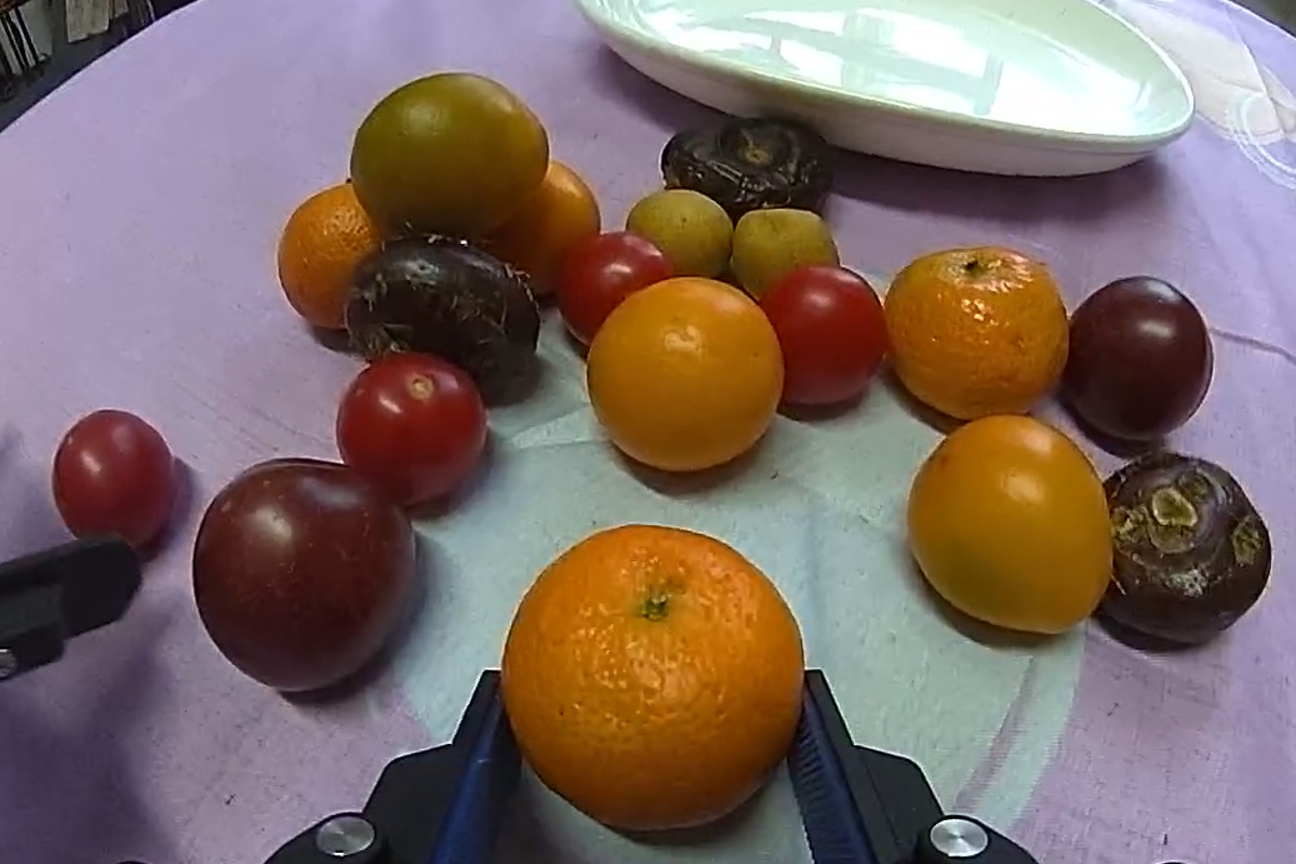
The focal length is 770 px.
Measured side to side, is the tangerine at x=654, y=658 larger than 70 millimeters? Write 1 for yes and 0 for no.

0

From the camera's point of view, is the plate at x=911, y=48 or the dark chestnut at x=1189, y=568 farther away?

The plate.

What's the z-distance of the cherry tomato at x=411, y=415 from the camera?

About 135 millimeters.

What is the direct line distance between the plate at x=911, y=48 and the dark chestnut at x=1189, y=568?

About 257 millimeters.

